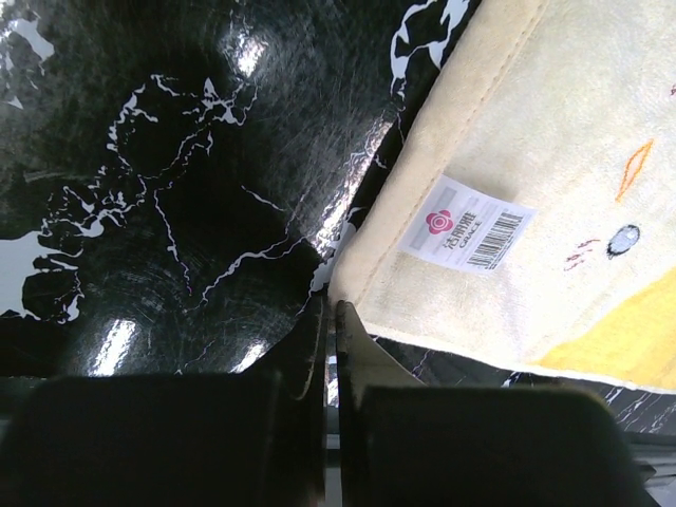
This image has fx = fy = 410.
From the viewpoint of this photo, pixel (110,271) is 0.115 m away.
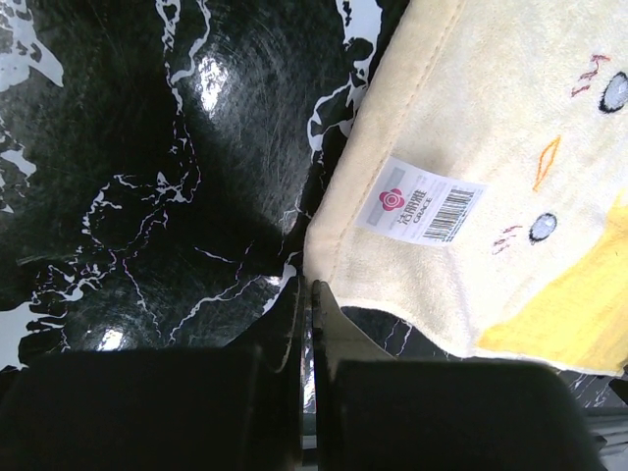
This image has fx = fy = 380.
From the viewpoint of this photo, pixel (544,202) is 0.204 m away.
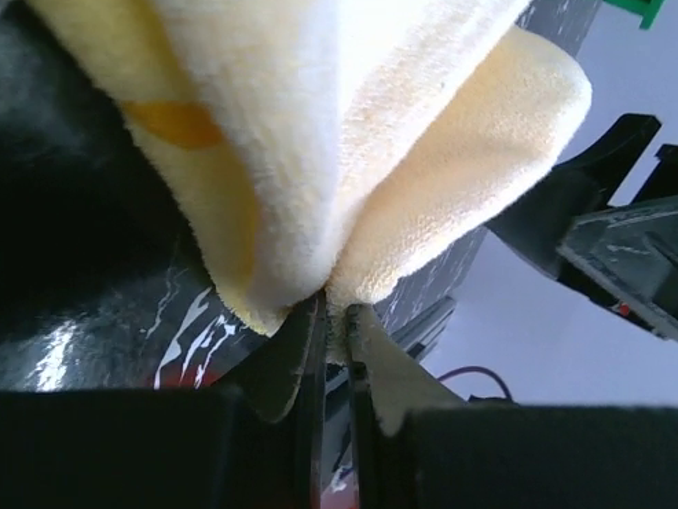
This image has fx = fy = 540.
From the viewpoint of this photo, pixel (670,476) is 0.031 m away.
